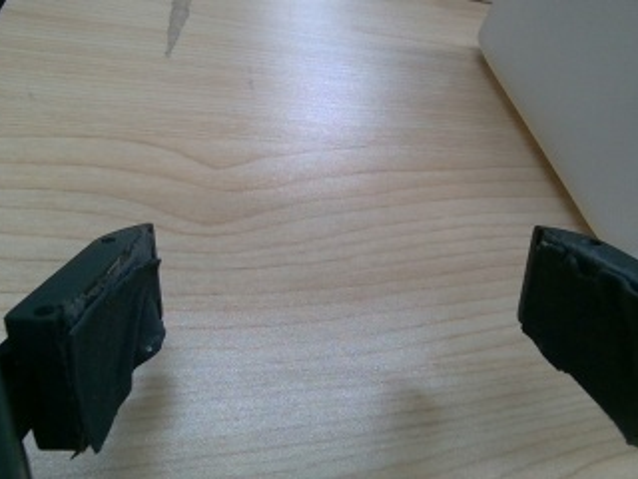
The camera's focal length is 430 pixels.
**Range to pixel (321, 230)? [inches]**
6.9

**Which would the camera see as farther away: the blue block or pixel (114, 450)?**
Blue block not found.

**Can the camera see the white bin right now? Write 1 for yes and 0 for no.**
1

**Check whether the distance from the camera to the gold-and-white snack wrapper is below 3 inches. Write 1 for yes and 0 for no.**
Gold-and-white snack wrapper not found.

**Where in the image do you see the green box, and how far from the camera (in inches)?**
Green box not found.

**From where this photo was taken, how far away is pixel (42, 50)? [inches]**
8.1

